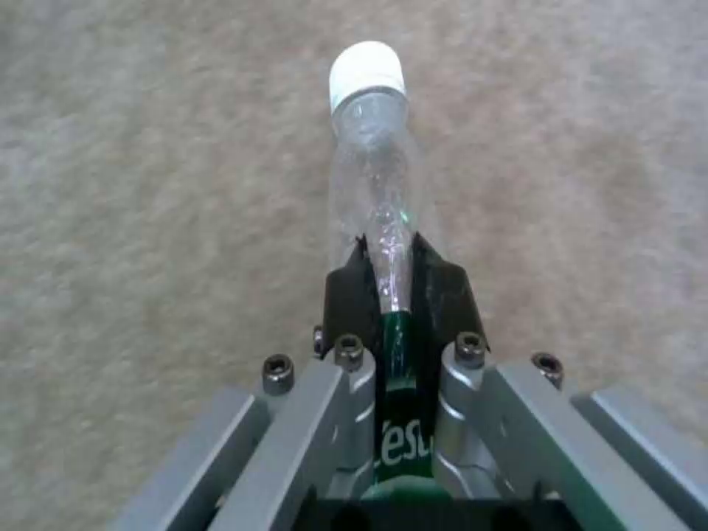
1. Need depth of point 23,256 from the camera. I need it in millimeters. Use a full sentence.
Judging by eye, point 23,256 is 148 mm from the camera.
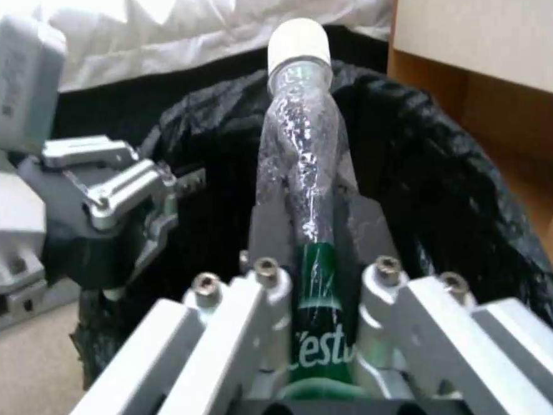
2. Need depth of point 330,12 from the camera. I need it in millimeters. Use a full sentence.
Judging by eye, point 330,12 is 619 mm from the camera.
